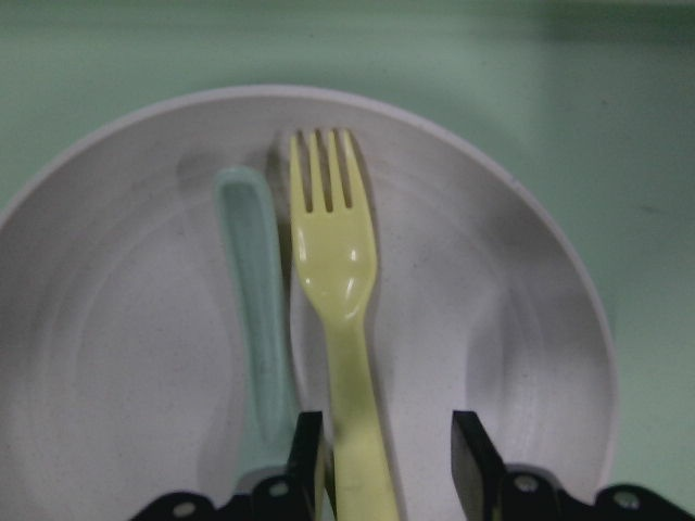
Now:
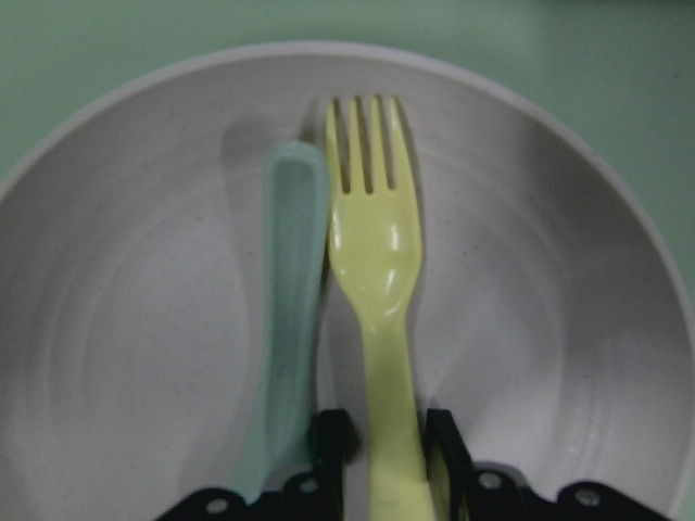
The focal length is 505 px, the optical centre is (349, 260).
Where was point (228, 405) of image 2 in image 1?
[206, 399]
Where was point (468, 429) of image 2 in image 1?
[421, 422]
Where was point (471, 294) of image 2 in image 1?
[422, 301]
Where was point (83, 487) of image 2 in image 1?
[75, 472]
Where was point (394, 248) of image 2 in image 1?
[352, 259]
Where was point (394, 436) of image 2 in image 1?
[352, 427]
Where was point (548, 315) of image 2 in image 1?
[490, 320]
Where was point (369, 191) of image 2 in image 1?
[329, 210]
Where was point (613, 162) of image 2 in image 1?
[546, 185]
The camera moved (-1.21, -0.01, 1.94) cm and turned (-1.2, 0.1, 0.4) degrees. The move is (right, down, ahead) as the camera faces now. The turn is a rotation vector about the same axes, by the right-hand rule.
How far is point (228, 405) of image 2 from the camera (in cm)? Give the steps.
Same point in image 1: (206, 399)
Lens distortion: small
With the camera's turn undone = (206, 399) rotated by (1.2, -0.1, -0.4) degrees = (207, 389)
Parallax in x = 207 - 228 = -21 px
Pixels from centre = 207 - 349 = -142 px
Depth = (focal length × move right - pixels from centre × move ahead) / parallax = (505 × (-1.21) - (-142) × 1.94) / (-21) = (-611.05 - (-275.48)) / (-21) = -335.57 / (-21) = 16.0 cm
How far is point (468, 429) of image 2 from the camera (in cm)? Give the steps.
Same point in image 1: (421, 422)
Lens distortion: small
With the camera's turn undone = (421, 422) rotated by (1.2, -0.1, -0.4) degrees = (421, 410)
Parallax in x = 421 - 468 = -47 px
Pixels from centre = 421 - 349 = 72 px
Depth = (focal length × move right - pixels from centre × move ahead) / parallax = (505 × (-1.21) - 72 × 1.94) / (-47) = (-611.05 - 139.68) / (-47) = -750.73 / (-47) = 16.0 cm
